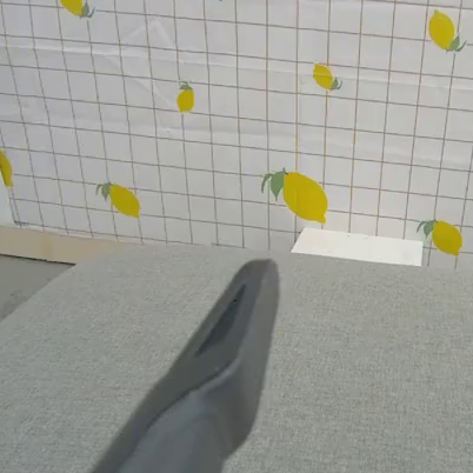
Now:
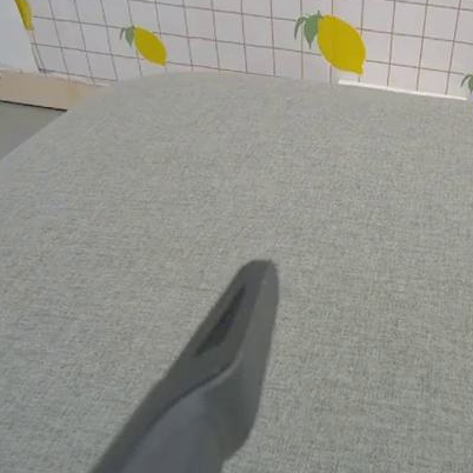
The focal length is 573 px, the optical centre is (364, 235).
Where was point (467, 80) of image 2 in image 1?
[422, 226]
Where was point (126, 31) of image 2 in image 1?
[102, 187]
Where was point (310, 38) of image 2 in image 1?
[275, 191]
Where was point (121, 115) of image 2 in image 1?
[96, 294]
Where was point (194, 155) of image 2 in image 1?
[162, 336]
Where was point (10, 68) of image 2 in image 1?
out of view
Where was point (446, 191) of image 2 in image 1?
[388, 365]
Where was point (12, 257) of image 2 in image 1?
out of view
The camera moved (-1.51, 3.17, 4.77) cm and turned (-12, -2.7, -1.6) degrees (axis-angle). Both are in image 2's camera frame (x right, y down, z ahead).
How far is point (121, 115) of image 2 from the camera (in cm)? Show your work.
Match in image 1: (96, 294)
Lens distortion: small
With the camera's turn undone = (96, 294) rotated by (12, 2.7, 1.6) degrees = (128, 167)
Disparity in y = 167 - 115 = 52 px
Pixels from centre = 167 - 235 = -68 px
Depth = (focal length * move down - pixels from centre * move ahead) / disparity = (573 * 3.17 - (-68) * 4.77) / 52 = (1816.41 - (-324.36)) / 52 = 2140.77 / 52 = 41.2 cm
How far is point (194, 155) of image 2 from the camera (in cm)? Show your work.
Match in image 1: (162, 336)
Lens distortion: small
With the camera's turn undone = (162, 336) rotated by (12, 2.7, 1.6) degrees = (193, 209)
Disparity in y = 209 - 155 = 54 px
Pixels from centre = 209 - 235 = -26 px
Depth = (focal length * move down - pixels from centre * move ahead) / disparity = (573 * 3.17 - (-26) * 4.77) / 54 = (1816.41 - (-124.02)) / 54 = 1940.43 / 54 = 35.9 cm
